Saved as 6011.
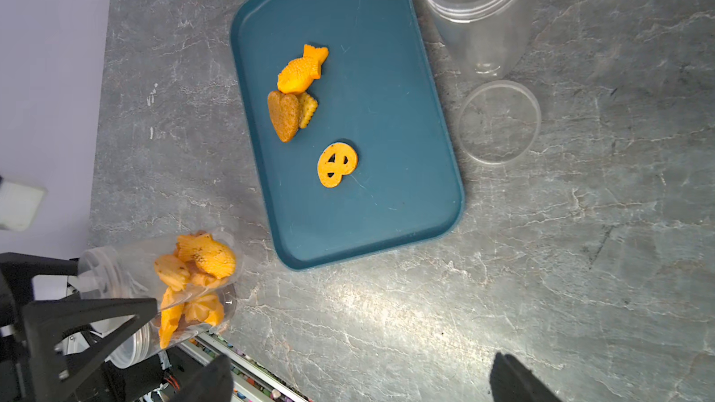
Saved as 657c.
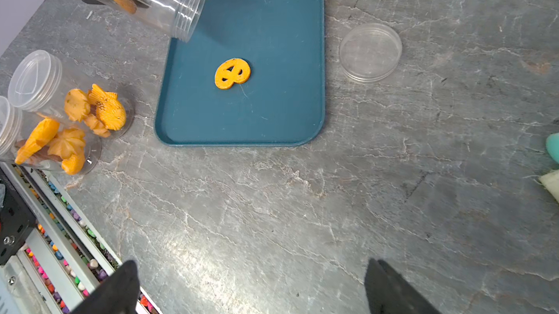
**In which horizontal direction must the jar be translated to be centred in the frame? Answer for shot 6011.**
left

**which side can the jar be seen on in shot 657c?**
left

